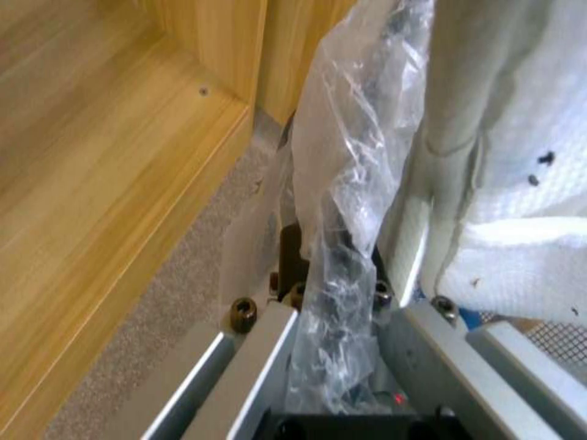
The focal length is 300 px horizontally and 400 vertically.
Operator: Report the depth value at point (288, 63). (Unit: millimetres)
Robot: Its depth is about 522 millimetres.
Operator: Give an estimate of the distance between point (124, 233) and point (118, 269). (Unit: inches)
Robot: Looks like 1.5 inches.
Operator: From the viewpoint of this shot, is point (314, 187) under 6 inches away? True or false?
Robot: True
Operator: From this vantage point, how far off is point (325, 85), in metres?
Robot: 0.104 metres from the camera.
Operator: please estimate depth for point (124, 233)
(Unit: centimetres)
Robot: The camera is 39.2 centimetres from point (124, 233).
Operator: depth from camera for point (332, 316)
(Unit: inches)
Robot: Somewhere near 3.8 inches.
